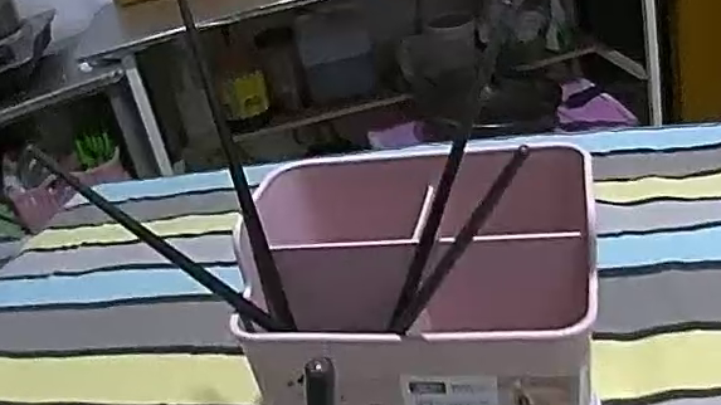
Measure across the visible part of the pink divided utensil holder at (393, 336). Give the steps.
Real size ≈ 13.6 cm
Edge pixels: (237, 339), (590, 333)
Size in the image = √((590 − 237)² + (339 − 333)²) = 353 px
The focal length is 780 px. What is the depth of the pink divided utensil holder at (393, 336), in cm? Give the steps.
Distance = focal length × real size ÷ size in the image = 780 × 13.6 ÷ 353 = 30.1 cm
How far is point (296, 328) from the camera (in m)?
0.348
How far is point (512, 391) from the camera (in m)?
0.285
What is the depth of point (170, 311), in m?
0.528
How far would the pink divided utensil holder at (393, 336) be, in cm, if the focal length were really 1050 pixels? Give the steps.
Distance = focal length × real size ÷ size in the image = 1050 × 13.6 ÷ 353 = 40.5 cm
